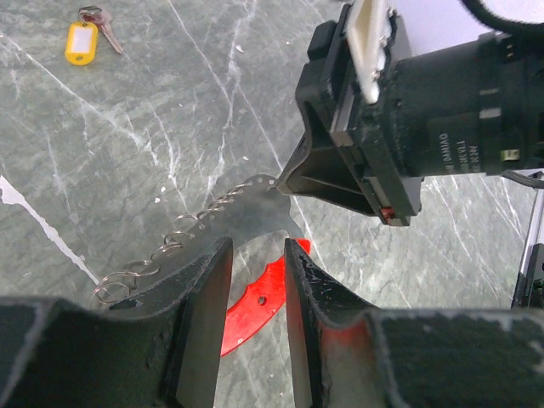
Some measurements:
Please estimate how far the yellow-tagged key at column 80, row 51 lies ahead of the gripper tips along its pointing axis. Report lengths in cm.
around 18.6 centimeters

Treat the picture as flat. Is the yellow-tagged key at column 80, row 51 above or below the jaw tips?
above

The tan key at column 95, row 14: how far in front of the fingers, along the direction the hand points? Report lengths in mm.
around 236 millimeters

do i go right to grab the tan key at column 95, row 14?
no

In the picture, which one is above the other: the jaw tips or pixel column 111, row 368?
the jaw tips

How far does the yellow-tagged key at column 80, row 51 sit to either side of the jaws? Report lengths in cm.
15.9 centimeters to the left

